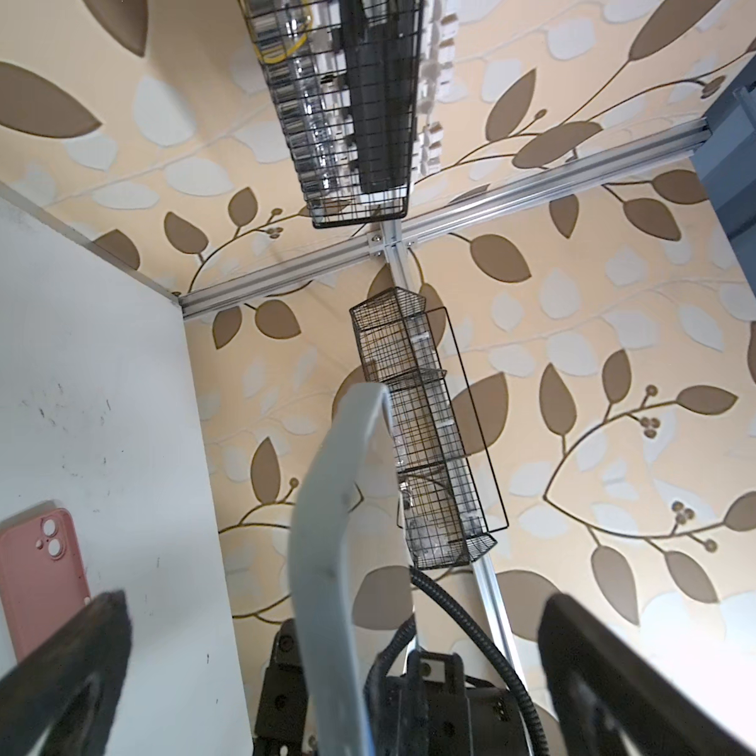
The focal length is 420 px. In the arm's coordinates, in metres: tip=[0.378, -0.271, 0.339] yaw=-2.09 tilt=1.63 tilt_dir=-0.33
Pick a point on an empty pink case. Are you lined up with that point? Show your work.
Empty pink case: pixel (40, 582)
Where the gripper would land if lowered vertically: left of the picture
Offset right in the picture: about 0.093 m
Offset up in the picture: about 0.235 m
Picture right, in the arm's axes = (cos(yaw), sin(yaw)) = (cos(-2.09), sin(-2.09)) = (-0.496, -0.868)
Picture up, in the arm's axes = (-sin(yaw), cos(yaw)) = (0.868, -0.496)
Move = offset right * picture right + offset up * picture up = 0.093 * (-0.496, -0.868) + 0.235 * (0.868, -0.496) = (0.158, -0.197) m
New position = tip + move = (0.378, -0.271) + (0.158, -0.197) = (0.536, -0.468) m
Distance to move = sqrt(0.158^2 + (-0.197)^2) = 0.253 m
Lined up (within 0.02 m)? 0.253 >= 0.02, so no
